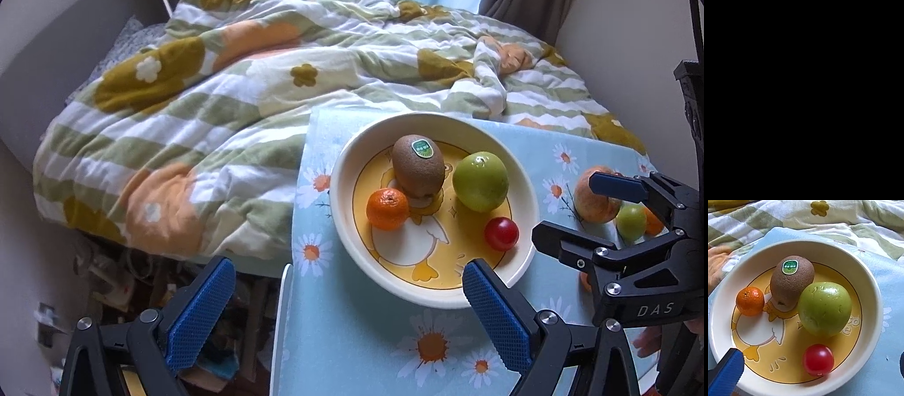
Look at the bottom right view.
Tell me how wide the red tomato @ (817, 360) is.
Answer: 3.0 centimetres.
How broad is the green apple @ (825, 309)?
Answer: 5.2 centimetres.
Roughly how far is the kiwi @ (792, 280) from the green apple @ (825, 309) in the actual scene?
Answer: 6.0 centimetres.
